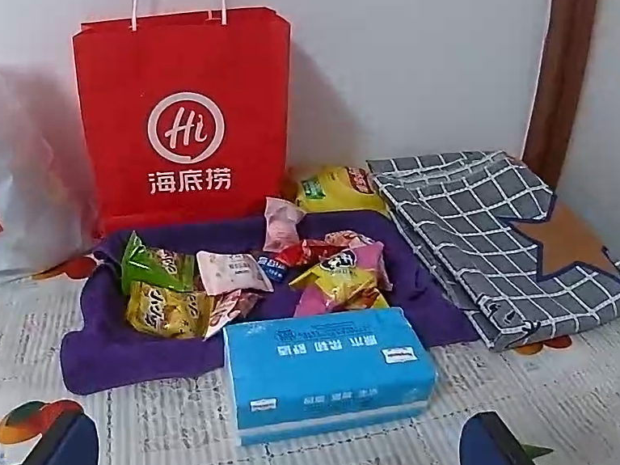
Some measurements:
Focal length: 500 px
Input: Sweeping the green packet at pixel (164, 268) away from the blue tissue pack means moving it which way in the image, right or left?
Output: left
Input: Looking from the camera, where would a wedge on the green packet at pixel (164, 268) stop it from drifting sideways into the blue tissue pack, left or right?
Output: right
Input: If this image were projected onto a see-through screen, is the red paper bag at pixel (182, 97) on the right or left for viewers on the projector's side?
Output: left
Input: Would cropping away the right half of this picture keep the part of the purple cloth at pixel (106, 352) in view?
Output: yes
